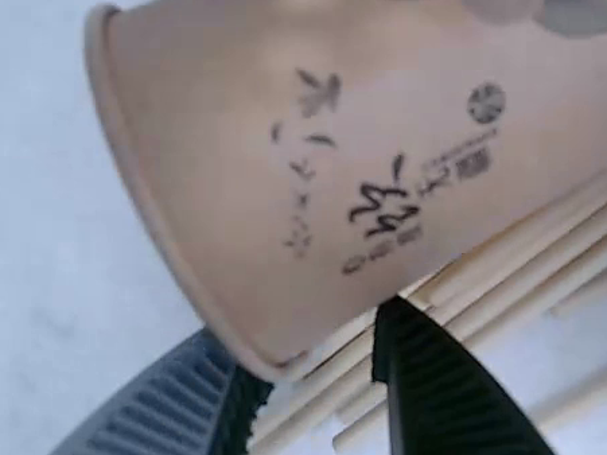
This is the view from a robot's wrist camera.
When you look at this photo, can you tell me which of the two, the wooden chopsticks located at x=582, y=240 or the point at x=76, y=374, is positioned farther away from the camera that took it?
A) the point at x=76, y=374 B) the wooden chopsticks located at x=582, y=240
A)

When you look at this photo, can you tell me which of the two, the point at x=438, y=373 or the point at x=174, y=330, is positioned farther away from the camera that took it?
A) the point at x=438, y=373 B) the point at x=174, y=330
B)

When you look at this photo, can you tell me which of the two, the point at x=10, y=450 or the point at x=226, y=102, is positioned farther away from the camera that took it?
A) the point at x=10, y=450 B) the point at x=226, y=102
A)

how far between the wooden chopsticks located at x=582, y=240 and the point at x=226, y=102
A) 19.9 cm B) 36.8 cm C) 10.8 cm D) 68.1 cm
C)

